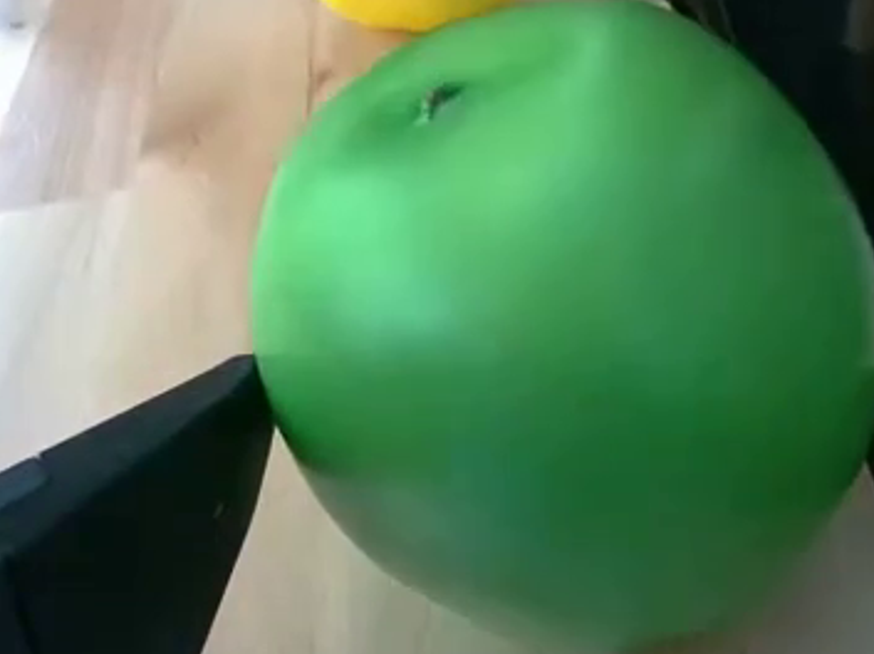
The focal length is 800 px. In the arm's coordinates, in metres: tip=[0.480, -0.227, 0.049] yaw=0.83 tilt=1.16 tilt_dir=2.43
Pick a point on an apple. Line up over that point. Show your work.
Apple: at (565, 296)
Going straight down, the gripper lands at: (571, 394)
Offset right in the picture: about -0.002 m
Offset up in the picture: about -0.014 m (measured in the arm's xy plane; from this camera angle, the point appears above the landing spot)
Picture right, in the arm's axes = (cos(yaw), sin(yaw)) = (cos(0.83), sin(0.83)) = (0.675, 0.738)
Picture up, in the arm's axes = (-sin(yaw), cos(yaw)) = (-0.738, 0.675)
Move = offset right * picture right + offset up * picture up = -0.002 * (0.675, 0.738) + (-0.014) * (-0.738, 0.675) = (0.009, -0.011) m
Goal = tip + move = (0.480, -0.227) + (0.009, -0.011) = (0.489, -0.238) m
Distance to move = sqrt(0.009^2 + (-0.011)^2) = 0.014 m
Lined up to begin with (within 0.02 m)? 0.014 < 0.02, so yes
